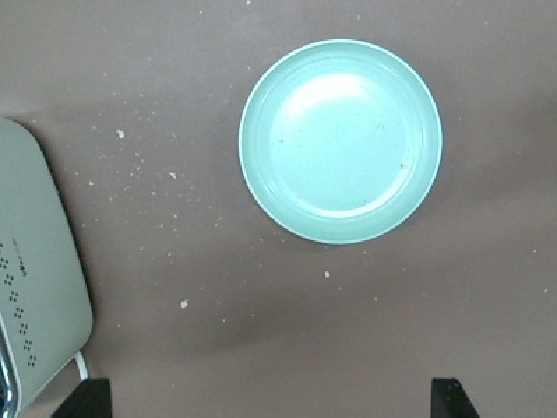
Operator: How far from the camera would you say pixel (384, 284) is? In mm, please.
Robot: Approx. 567 mm
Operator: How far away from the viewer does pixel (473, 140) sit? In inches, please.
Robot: Approx. 21.3 in
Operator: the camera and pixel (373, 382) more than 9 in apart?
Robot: Yes
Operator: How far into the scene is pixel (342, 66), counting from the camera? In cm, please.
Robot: Approx. 52.3 cm
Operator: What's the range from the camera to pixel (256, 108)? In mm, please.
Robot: Approx. 524 mm
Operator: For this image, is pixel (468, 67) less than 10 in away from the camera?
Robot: No
